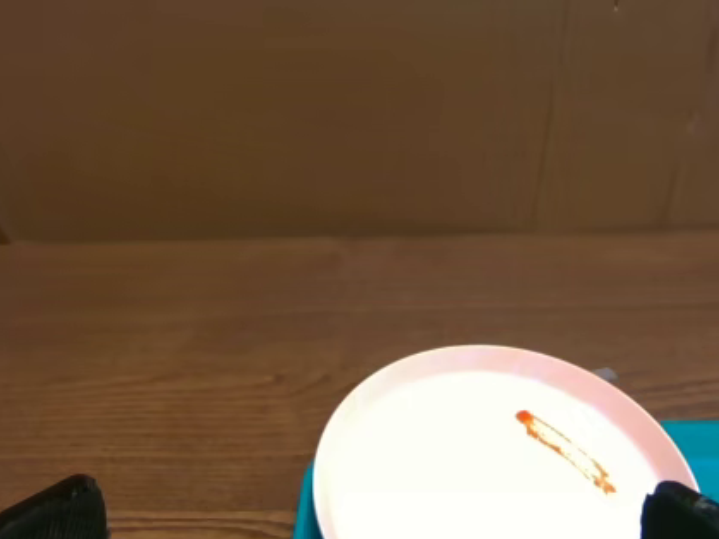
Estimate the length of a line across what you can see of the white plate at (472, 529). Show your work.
Actual size ≈ 18.4 cm
Edges: (314, 480), (692, 480)
Size in the image = 692 - 314 = 378 px
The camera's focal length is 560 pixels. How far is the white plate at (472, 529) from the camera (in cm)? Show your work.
Distance = focal length × actual size / size in the image = 560 × 18.4 / 378 = 27.3 cm
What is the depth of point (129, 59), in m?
0.528
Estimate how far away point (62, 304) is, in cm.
50.3
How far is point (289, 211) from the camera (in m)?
0.605
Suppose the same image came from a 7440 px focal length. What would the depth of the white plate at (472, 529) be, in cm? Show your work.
Distance = focal length × actual size / size in the image = 7440 × 18.4 / 378 = 362.2 cm
